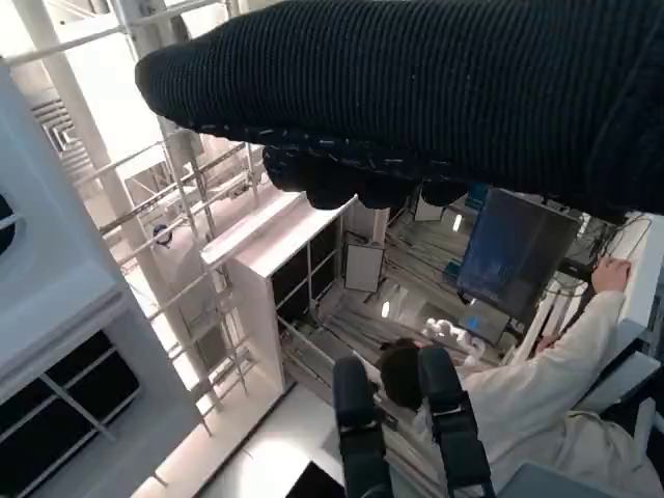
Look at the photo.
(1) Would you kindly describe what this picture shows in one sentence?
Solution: A tilted view of a bright indoor workspace shows dark shapes close to the camera, white bars and frames on the left, and someone in a light-coloured top near a dark screen on the right.
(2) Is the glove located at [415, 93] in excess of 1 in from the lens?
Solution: Yes
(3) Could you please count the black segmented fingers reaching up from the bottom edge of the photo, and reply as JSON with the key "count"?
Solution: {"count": 2}
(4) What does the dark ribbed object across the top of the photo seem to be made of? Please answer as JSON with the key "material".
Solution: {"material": "fabric"}
